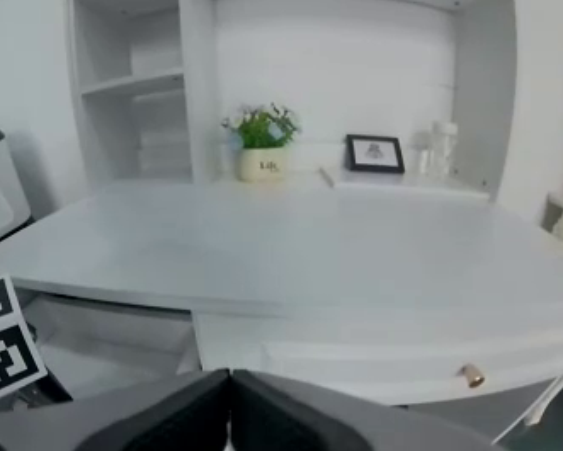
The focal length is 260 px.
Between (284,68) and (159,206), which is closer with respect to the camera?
(159,206)

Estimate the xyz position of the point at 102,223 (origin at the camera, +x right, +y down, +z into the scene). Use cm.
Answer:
(-27.9, -0.6, 34.1)

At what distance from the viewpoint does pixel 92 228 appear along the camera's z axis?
0.323 meters

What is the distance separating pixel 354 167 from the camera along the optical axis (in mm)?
673

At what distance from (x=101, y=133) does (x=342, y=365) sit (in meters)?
0.679

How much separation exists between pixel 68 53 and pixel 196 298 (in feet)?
2.027

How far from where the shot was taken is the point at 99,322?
1.114ft

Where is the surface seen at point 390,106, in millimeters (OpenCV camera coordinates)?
(312, -333, 686)

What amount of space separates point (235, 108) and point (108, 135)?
351 mm

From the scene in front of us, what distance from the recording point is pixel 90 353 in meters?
0.328

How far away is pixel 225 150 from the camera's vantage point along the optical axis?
2.213 feet

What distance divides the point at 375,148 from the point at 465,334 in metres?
0.570

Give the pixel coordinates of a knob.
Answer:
(472,376)

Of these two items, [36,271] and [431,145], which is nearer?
[36,271]

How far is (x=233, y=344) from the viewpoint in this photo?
22.5 centimetres

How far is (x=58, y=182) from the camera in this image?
2.451ft

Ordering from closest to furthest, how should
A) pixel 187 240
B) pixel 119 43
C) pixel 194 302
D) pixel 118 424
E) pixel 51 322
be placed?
pixel 118 424
pixel 194 302
pixel 187 240
pixel 51 322
pixel 119 43

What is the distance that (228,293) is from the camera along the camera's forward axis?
0.678 ft
